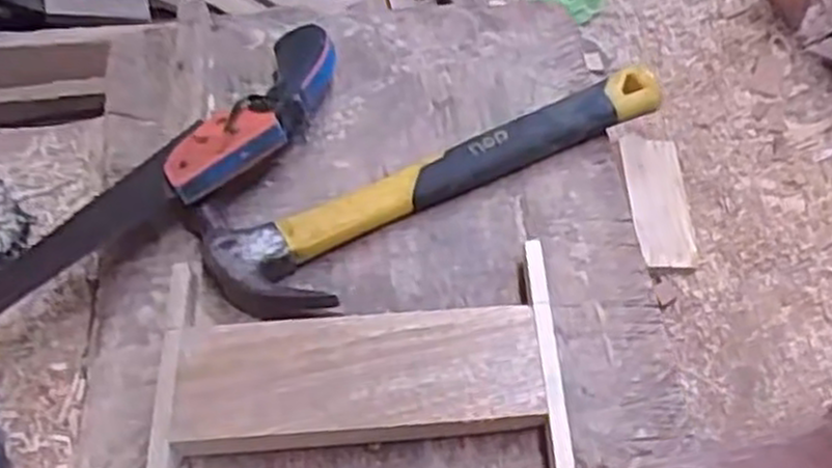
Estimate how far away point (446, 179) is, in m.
0.539
